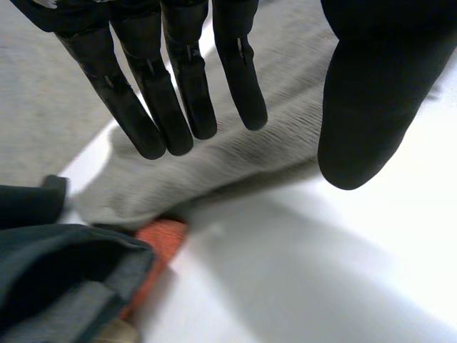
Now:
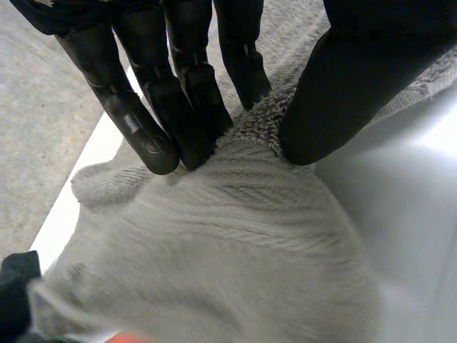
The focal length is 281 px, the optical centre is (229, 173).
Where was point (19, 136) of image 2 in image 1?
[70, 93]
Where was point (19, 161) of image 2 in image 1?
[63, 111]
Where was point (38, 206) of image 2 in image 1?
[65, 152]
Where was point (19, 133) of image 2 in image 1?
[71, 90]
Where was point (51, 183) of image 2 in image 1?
[81, 136]
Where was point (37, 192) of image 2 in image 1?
[68, 141]
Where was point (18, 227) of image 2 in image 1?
[45, 164]
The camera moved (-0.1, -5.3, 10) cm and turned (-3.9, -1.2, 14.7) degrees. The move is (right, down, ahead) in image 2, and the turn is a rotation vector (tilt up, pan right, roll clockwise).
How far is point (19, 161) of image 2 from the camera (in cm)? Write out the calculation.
In image 1: (63, 111)
Lens distortion: small
Without the rotation = (63, 111) rotated by (3.9, 1.2, -14.7) degrees = (56, 136)
Parallax in x = 56 − 19 = 37 px
Pixels from centre = 56 − 229 = -173 px
Depth = (focal length × move right − pixels from centre × move ahead) / parallax = (281 × (-0.1) − (-173) × 10) / 37 = (-28.1 − (-1730)) / 37 = 1701.9 / 37 = 46.0 cm
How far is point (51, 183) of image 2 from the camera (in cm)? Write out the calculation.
In image 1: (81, 136)
Lens distortion: small
Without the rotation = (81, 136) rotated by (3.9, 1.2, -14.7) degrees = (81, 155)
Parallax in x = 81 − 51 = 30 px
Pixels from centre = 81 − 229 = -148 px
Depth = (focal length × move right − pixels from centre × move ahead) / parallax = (281 × (-0.1) − (-148) × 10) / 30 = (-28.1 − (-1480)) / 30 = 1451.9 / 30 = 48.4 cm
